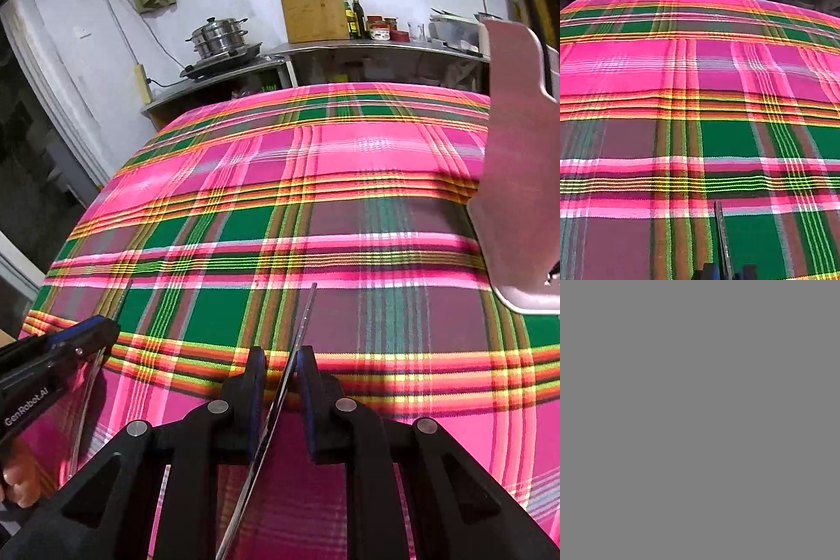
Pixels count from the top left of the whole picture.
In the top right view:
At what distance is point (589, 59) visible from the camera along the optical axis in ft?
0.84

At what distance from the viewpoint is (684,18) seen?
348mm

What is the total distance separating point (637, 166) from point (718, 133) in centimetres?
5.8

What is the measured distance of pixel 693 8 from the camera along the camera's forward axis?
394mm

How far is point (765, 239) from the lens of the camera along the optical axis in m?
0.13

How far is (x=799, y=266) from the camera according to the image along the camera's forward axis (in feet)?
0.41

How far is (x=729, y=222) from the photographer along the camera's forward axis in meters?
0.14

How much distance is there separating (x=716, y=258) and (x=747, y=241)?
0.72 inches

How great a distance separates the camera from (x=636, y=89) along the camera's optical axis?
218 millimetres

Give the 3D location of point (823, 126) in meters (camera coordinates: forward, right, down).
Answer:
(0.208, 0.094, -0.013)

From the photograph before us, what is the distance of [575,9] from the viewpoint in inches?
15.40

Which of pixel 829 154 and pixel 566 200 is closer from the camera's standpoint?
pixel 566 200

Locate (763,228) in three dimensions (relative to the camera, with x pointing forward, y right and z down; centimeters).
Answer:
(13.9, 3.2, 4.5)

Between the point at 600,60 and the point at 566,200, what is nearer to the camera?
the point at 566,200

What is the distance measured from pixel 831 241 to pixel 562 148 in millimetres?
169

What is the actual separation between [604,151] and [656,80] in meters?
0.08

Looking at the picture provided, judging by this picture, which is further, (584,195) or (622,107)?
(622,107)
